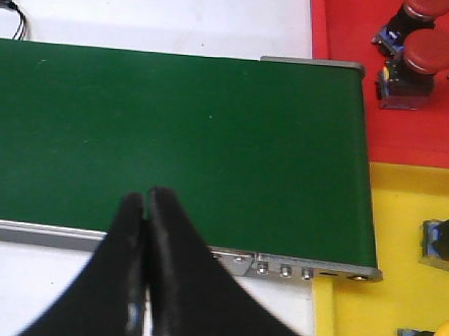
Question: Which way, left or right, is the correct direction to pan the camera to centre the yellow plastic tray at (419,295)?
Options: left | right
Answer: right

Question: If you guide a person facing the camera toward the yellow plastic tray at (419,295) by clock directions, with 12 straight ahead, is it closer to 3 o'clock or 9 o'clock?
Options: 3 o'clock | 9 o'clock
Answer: 9 o'clock

